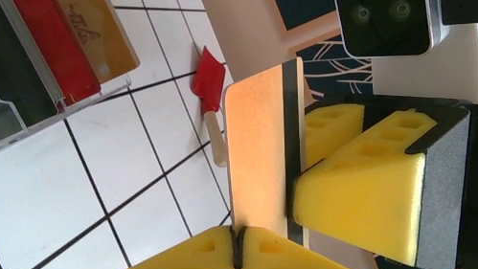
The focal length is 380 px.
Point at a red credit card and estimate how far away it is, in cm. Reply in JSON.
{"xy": [46, 21], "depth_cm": 26.5}
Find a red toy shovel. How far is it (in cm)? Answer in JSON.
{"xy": [208, 83], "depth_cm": 57.2}
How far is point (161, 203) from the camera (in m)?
0.406
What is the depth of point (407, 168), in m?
0.111
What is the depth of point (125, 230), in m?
0.349
